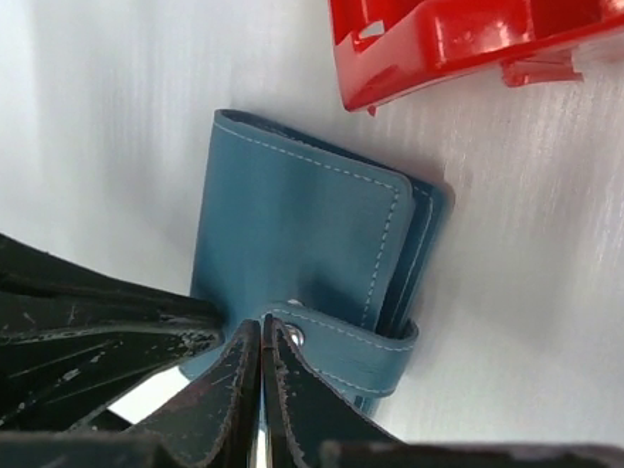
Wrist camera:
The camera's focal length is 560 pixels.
viewer distance to the surface at x=541, y=295 = 15.0 cm.
distance from camera to the surface at x=203, y=143 = 20.2 cm.
distant one of the surface at x=298, y=424, the surface at x=494, y=417 = The surface at x=494, y=417.
the surface at x=40, y=270 depth estimate = 15.8 cm.
dist the surface at x=40, y=270 to the surface at x=24, y=200 = 13.6 cm.
measured depth of the surface at x=389, y=362 = 15.4 cm.
